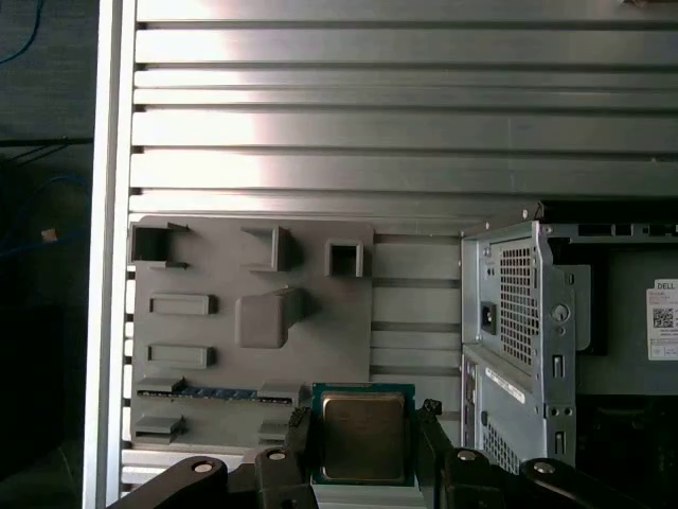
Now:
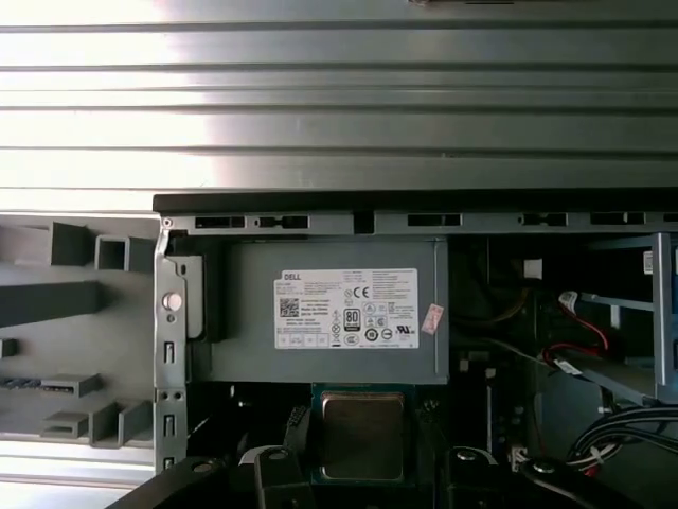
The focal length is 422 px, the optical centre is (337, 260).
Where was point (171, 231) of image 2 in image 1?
[550, 239]
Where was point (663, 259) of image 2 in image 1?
out of view
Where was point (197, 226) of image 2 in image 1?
[580, 234]
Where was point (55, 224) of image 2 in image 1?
[278, 227]
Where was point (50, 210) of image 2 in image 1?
[248, 212]
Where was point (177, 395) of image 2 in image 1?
[566, 410]
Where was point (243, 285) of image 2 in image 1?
[613, 295]
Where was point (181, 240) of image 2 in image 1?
[562, 248]
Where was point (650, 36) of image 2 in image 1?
out of view
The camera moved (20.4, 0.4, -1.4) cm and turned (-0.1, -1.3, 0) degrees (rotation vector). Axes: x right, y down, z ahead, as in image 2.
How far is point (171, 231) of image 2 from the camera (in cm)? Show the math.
Match in image 1: (550, 239)
Lens distortion: small
With the camera's turn undone = (550, 239) rotated by (0.1, 1.3, 0) degrees = (562, 238)
Parallax in x = 562 - 171 = 391 px
Pixels from centre = 562 - 337 = 225 px
Depth = (focal length × move right - pixels from centre × move ahead) / parallax = (422 × 20.4 - 225 × (-1.4)) / 391 = (8608.8 - (-315)) / 391 = 8923.8 / 391 = 22.8 cm
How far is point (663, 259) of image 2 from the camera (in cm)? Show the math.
Match in image 1: out of view, so can't triangulate
Estimated depth ≈ 21.0 cm
